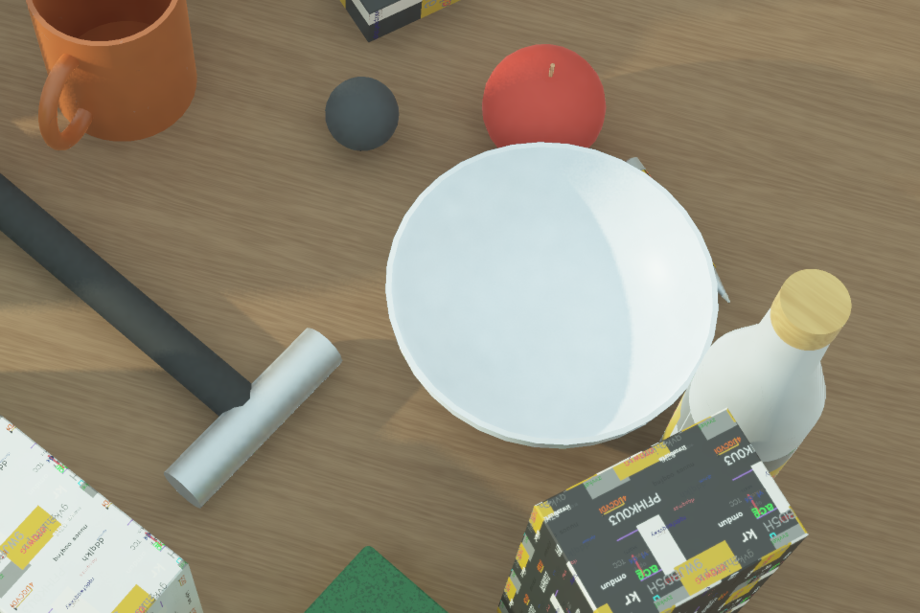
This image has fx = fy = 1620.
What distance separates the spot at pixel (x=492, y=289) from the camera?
The camera is 0.915 m from the spot at pixel (x=492, y=289).

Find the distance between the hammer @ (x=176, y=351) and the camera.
0.864 m, roughly.

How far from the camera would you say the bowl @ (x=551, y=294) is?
It's roughly 0.916 m from the lens.

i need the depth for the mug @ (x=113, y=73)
Roughly 0.878 m from the viewpoint.

